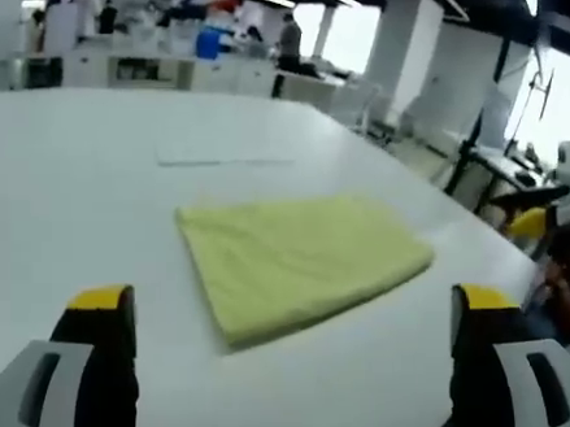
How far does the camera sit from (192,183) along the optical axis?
0.463 m

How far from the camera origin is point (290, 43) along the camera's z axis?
13.740 ft

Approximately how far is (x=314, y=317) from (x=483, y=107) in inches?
35.57

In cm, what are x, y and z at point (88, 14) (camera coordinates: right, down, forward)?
(-287.1, -265.9, 239.7)

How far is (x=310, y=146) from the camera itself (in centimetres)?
76.5

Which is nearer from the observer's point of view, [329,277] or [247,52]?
[329,277]

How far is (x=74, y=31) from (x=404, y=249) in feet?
8.315

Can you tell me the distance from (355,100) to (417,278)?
2514 millimetres

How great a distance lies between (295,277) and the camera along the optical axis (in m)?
0.344

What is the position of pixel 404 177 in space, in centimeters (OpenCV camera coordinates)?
(35.2, -10.0, 75.8)

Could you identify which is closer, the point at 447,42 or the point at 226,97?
the point at 226,97

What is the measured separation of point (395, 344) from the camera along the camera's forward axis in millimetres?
284

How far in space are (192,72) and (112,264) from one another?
88.36 inches

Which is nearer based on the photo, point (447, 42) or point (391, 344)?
point (391, 344)

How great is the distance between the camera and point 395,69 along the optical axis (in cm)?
372.2

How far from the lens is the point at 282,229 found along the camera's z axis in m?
0.418

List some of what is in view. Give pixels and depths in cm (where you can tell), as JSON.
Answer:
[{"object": "white table", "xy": [8, 191]}, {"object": "folded pale yellow garment", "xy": [301, 258], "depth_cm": 37.6}]

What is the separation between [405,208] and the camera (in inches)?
23.00
